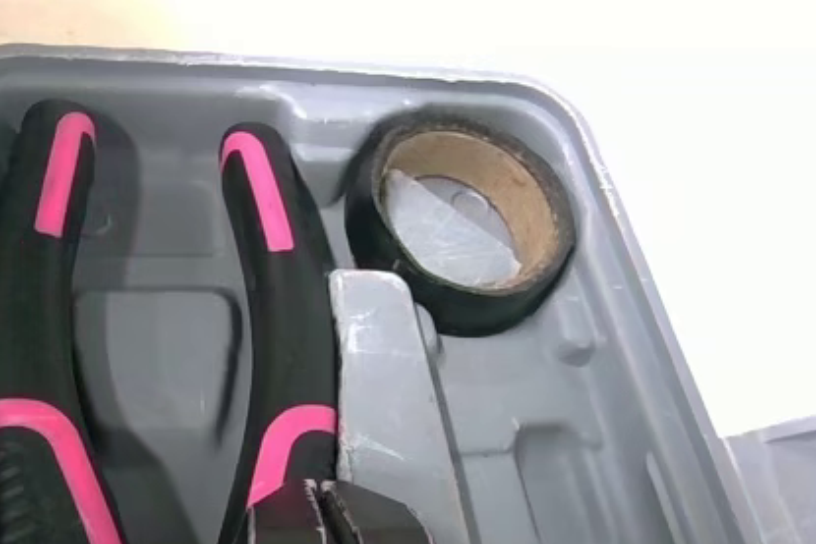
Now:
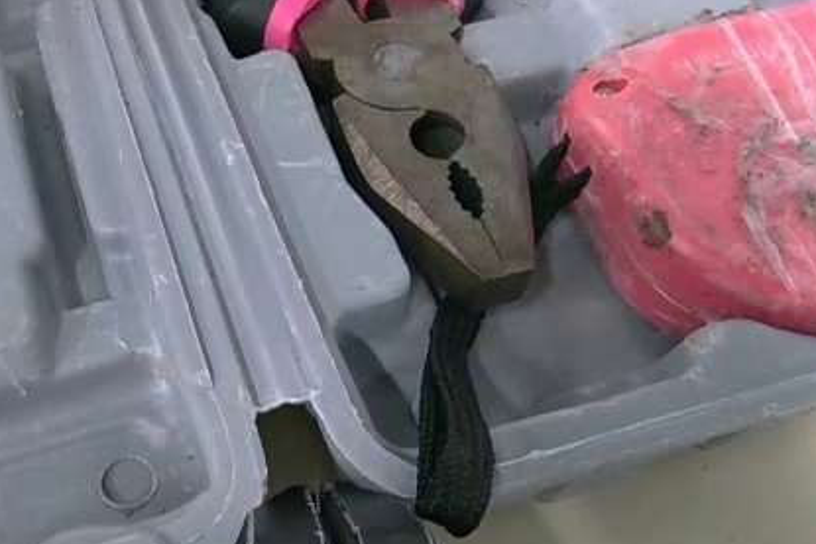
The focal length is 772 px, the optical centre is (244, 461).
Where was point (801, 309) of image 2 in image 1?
out of view
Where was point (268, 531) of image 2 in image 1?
on the gripper
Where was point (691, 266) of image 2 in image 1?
out of view
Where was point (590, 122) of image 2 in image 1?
out of view
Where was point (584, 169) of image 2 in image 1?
out of view
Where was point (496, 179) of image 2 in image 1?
out of view
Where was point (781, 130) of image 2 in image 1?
out of view
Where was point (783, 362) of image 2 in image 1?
out of view
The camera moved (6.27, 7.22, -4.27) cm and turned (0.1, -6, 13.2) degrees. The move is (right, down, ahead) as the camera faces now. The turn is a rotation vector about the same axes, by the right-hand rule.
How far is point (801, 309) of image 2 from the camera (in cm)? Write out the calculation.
In image 1: out of view, so can't triangulate
Estimated depth ≈ 10.4 cm
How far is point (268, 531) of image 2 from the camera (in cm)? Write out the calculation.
In image 1: it moves with the camera, so can't triangulate
Estimated depth ≈ 8.7 cm
